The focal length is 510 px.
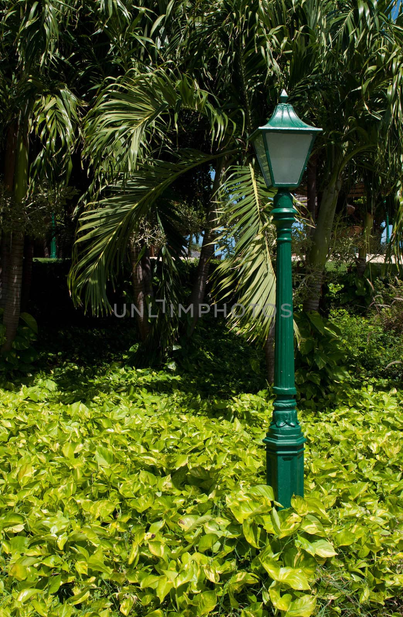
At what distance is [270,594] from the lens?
2174mm

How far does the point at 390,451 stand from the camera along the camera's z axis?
3.64 metres

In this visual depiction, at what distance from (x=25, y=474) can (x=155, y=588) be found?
4.03 ft

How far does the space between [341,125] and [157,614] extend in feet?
15.0

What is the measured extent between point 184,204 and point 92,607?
6086 millimetres

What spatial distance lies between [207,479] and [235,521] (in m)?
0.49

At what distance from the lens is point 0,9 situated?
19.1 ft

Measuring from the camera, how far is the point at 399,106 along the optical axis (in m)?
4.23

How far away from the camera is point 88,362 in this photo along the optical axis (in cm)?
737

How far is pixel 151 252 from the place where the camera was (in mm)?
9953

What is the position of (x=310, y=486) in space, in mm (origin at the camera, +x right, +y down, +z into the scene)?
(647, 1057, 3029)

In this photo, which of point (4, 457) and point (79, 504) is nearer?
point (79, 504)

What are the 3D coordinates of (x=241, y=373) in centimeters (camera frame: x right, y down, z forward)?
(54, 88, 694)

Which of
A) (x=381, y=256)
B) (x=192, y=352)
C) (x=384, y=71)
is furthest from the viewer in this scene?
(x=381, y=256)

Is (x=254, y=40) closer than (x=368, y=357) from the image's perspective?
Yes

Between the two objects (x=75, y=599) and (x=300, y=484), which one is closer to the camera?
(x=75, y=599)

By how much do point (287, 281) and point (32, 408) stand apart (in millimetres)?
2831

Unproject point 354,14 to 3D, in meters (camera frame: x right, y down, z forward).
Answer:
(1.43, -2.75, 4.77)

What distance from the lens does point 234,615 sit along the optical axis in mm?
2291

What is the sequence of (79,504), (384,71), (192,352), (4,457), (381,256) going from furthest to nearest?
(381,256), (192,352), (384,71), (4,457), (79,504)

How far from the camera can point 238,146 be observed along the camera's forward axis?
5.34 m

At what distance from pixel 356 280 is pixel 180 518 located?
8.74 m

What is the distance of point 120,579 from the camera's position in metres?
2.31
